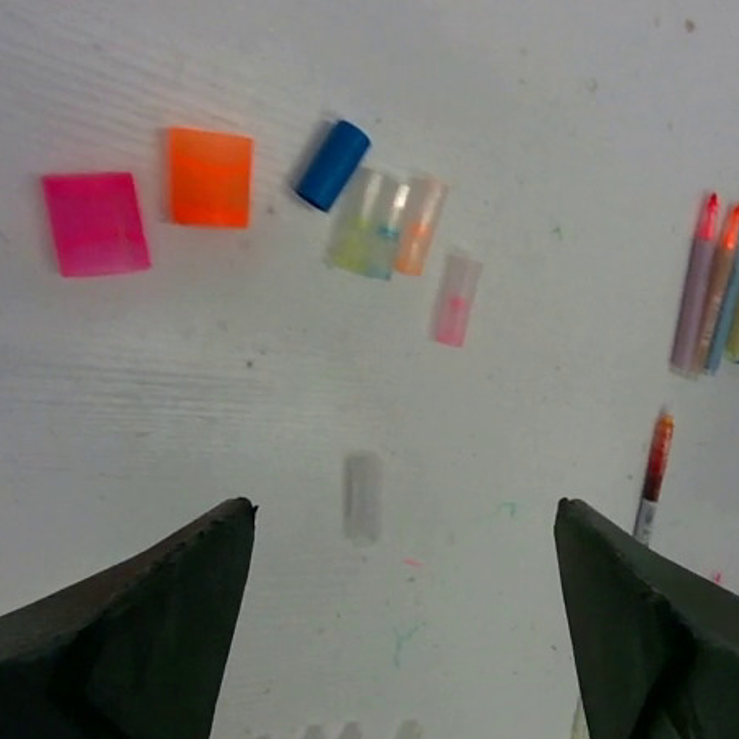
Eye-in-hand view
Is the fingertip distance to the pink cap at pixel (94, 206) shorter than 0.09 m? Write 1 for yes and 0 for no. 0
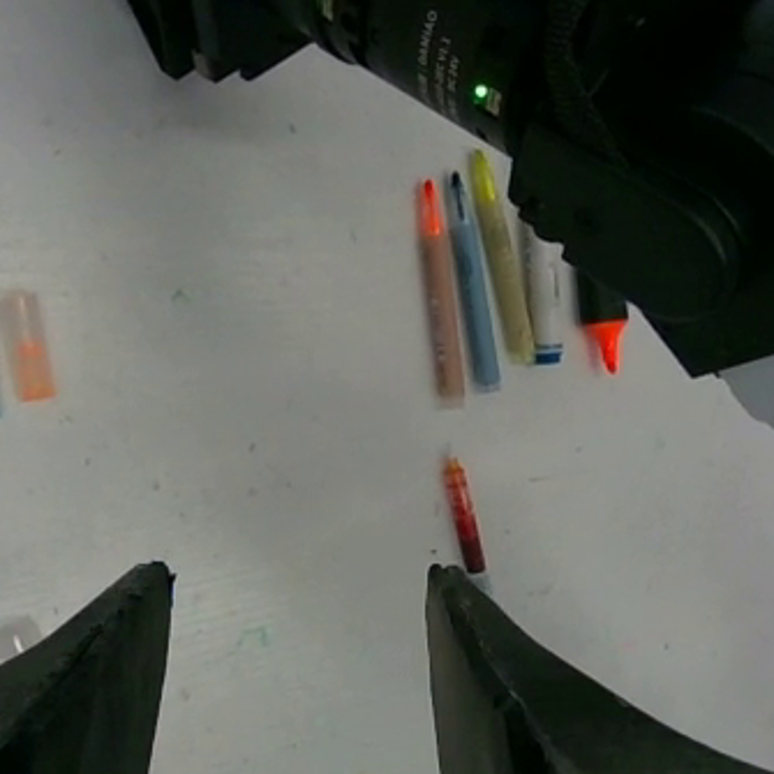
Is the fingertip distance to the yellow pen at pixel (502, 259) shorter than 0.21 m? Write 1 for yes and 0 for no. 0
